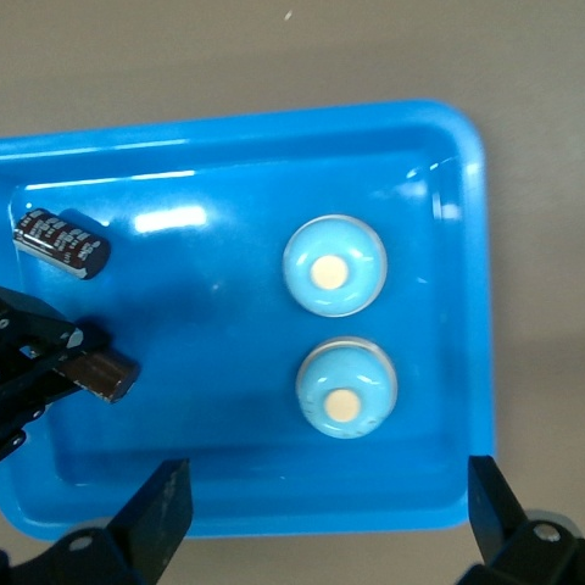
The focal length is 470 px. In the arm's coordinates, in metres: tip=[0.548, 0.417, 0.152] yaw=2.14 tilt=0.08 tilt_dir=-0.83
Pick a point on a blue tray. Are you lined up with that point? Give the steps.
Blue tray: pixel (199, 204)
Going straight down, the gripper lands at: (356, 366)
Gap right in the image ≈ -0.105 m
Gap up in the image ≈ 0.100 m
Image right, in the arm's axes = (cos(yaw), sin(yaw)) = (cos(2.14), sin(2.14)) = (-0.539, 0.842)
Image up, in the arm's axes = (-sin(yaw), cos(yaw)) = (-0.842, -0.539)
Move = gap right × image right + gap up × image up = -0.105 × (-0.539, 0.842) + 0.100 × (-0.842, -0.539) = (-0.028, -0.142) m
Target = tip + move = (0.548, 0.417) + (-0.028, -0.142) = (0.520, 0.275) m
Distance to move = √((-0.028)² + (-0.142)²) = 0.145 m
Lined up (within 0.02 m)? 0.145 ≥ 0.02, so no
